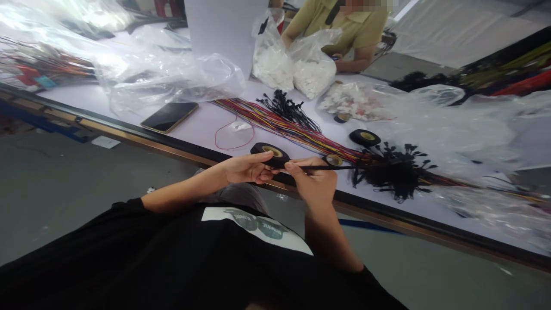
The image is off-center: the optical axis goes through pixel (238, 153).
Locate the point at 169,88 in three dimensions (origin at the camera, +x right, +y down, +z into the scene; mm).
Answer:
(-199, -252, 395)

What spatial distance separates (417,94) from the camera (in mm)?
399

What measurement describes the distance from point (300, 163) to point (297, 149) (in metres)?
0.170

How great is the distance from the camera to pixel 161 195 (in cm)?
23.9

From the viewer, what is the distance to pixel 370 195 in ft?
1.054

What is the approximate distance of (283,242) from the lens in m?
0.191

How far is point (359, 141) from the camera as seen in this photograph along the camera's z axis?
427mm

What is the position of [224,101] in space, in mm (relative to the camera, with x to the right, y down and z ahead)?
(-45, -222, 439)

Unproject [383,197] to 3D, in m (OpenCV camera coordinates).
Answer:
(0.347, 0.136, 0.327)

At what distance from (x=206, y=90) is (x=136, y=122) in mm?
231

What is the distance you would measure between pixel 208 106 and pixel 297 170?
35.9cm

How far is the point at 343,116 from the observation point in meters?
0.467

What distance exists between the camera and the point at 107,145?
105.3 centimetres

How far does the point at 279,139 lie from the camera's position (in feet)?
1.237

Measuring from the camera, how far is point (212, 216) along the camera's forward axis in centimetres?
19.0
